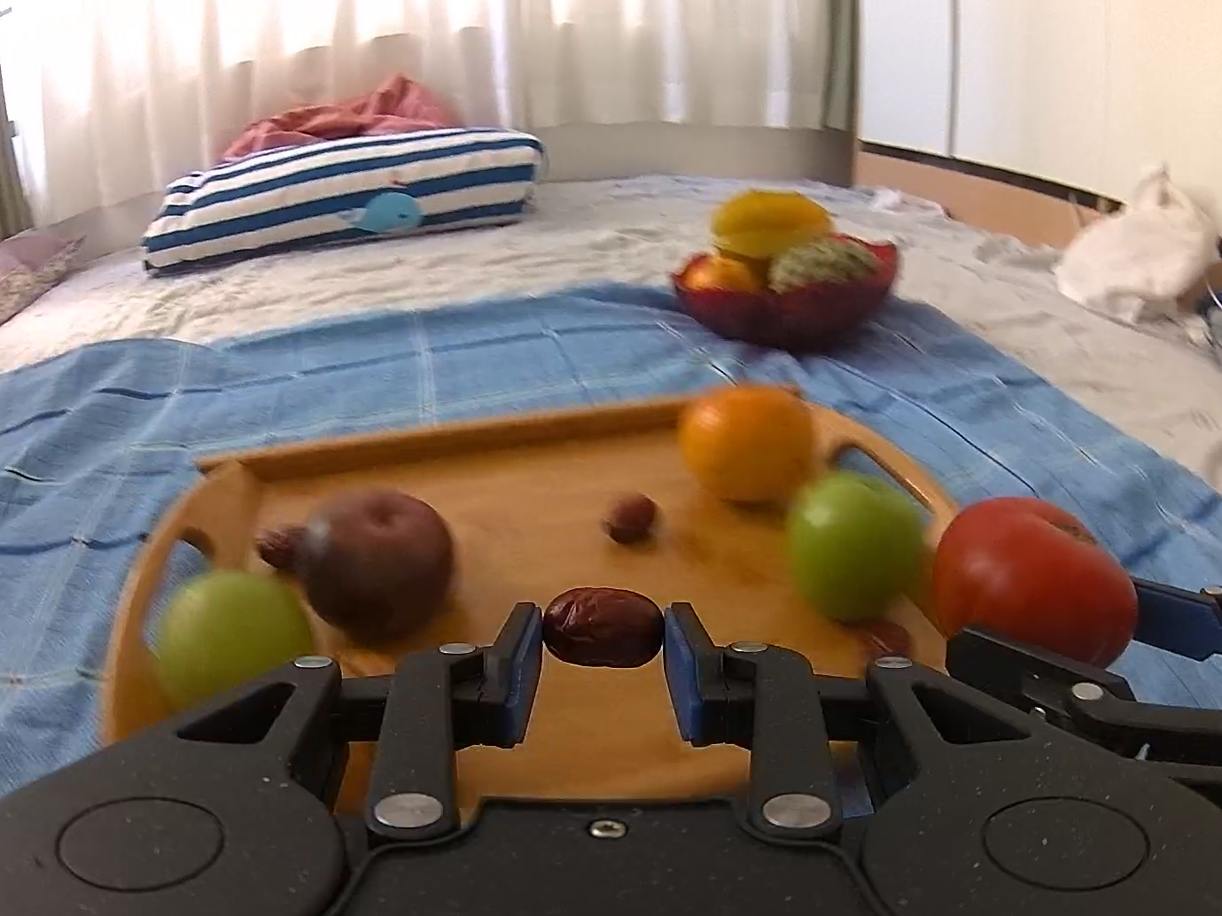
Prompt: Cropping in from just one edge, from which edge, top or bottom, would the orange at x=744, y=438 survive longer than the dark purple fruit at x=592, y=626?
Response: bottom

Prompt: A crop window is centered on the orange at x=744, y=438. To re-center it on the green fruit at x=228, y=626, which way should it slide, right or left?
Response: left

